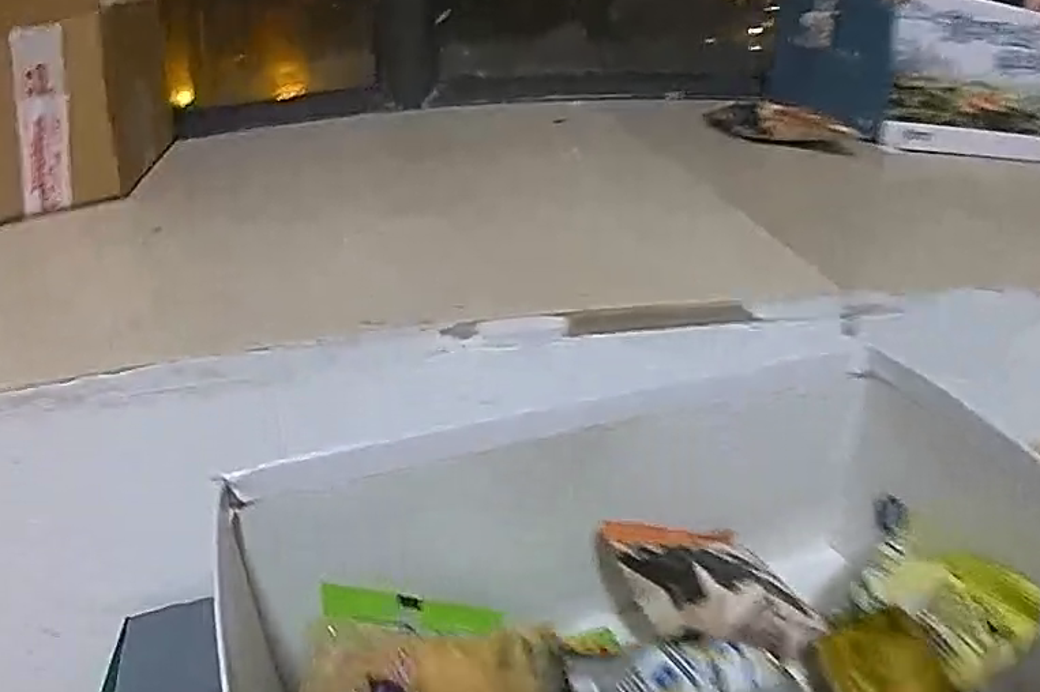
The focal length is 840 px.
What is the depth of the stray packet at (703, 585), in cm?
34.0
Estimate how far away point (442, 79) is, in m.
0.800
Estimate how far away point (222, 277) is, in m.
0.403
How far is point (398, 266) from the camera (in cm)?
41.2
